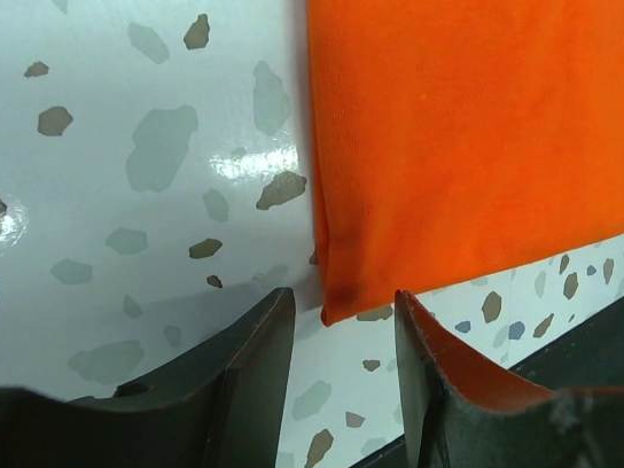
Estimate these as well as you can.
how far left-right is the orange cloth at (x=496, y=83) relative to the hand
I need it in centimeters. Count left as positive. -> -6.0
Tell me how much farther the gripper must advance to line up with the orange cloth. I need it in centimeters. -> 8.0
